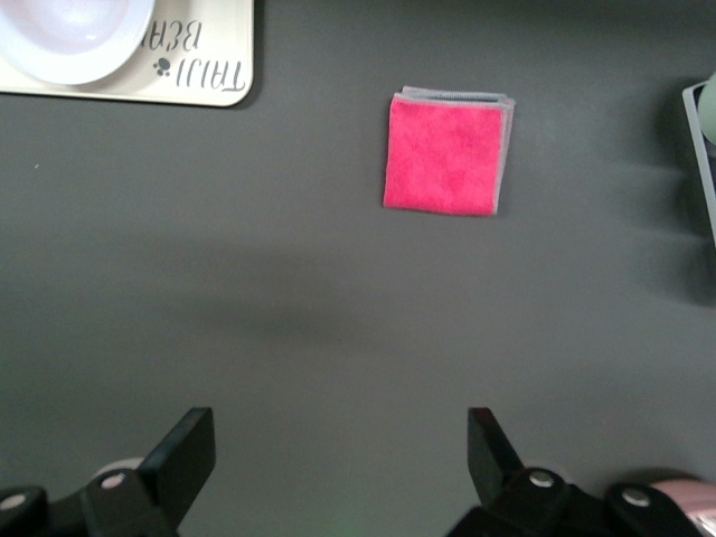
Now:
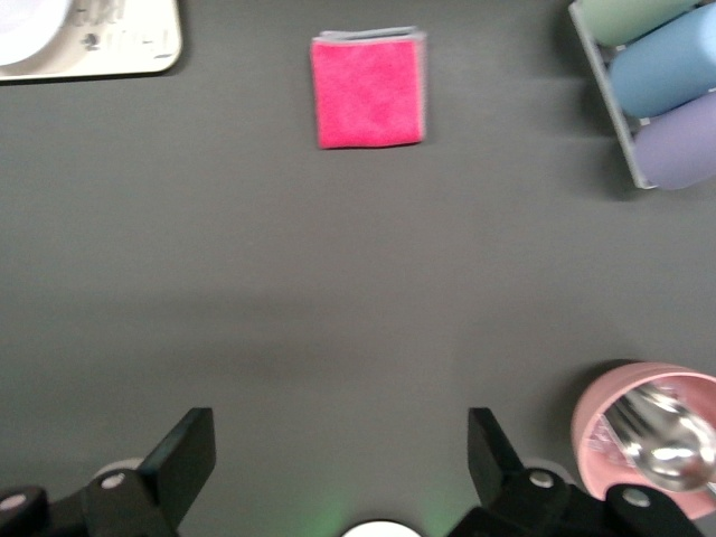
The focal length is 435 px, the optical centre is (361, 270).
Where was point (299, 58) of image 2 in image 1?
[374, 110]
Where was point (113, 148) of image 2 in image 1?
[169, 175]
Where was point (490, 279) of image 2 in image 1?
[543, 364]
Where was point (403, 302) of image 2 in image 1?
[446, 374]
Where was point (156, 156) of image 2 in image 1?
[211, 189]
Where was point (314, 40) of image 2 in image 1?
[395, 96]
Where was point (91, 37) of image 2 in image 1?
[162, 62]
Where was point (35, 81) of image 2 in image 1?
[102, 100]
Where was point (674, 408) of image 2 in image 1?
out of view
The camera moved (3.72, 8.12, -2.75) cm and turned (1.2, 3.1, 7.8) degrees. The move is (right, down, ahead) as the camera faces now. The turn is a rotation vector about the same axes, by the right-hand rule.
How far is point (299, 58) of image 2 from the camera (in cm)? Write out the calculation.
In image 1: (374, 110)
Lens distortion: small
Corrected for the turn = (374, 110) rotated by (-1.2, -3.1, -7.8) degrees = (329, 121)
Shift in y = 121 - 58 = 63 px
Pixels from centre = 121 - 270 = -149 px
Depth = (focal length * move down - pixels from centre * move ahead) / shift = (435 * 8.12 - (-149) * (-2.75)) / 63 = (3532.2 - 409.75) / 63 = 3122.45 / 63 = 49.6 cm
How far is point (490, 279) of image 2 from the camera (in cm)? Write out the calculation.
In image 1: (543, 364)
Lens distortion: small
Corrected for the turn = (543, 364) rotated by (-1.2, -3.1, -7.8) degrees = (528, 348)
Shift in y = 348 - 279 = 69 px
Pixels from centre = 348 - 270 = 78 px
Depth = (focal length * move down - pixels from centre * move ahead) / shift = (435 * 8.12 - 78 * (-2.75)) / 69 = (3532.2 - (-214.5)) / 69 = 3746.7 / 69 = 54.3 cm
